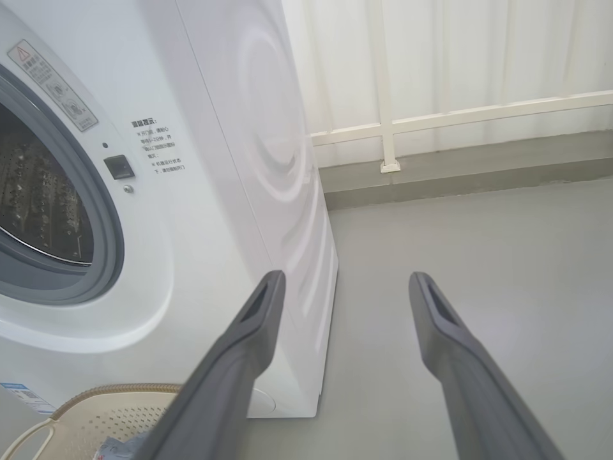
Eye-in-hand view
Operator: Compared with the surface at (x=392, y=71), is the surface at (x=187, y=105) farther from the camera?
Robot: No.
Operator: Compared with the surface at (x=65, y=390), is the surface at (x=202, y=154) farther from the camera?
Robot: No.
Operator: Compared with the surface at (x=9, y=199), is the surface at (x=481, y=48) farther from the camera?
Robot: Yes.
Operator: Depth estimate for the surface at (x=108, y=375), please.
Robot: Around 20.4 inches.
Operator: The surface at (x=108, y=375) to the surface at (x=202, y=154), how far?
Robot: Around 17.4 inches.
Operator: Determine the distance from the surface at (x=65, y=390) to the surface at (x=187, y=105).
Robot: Around 23.4 inches.
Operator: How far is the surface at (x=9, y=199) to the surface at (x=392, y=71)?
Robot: Around 43.7 inches.
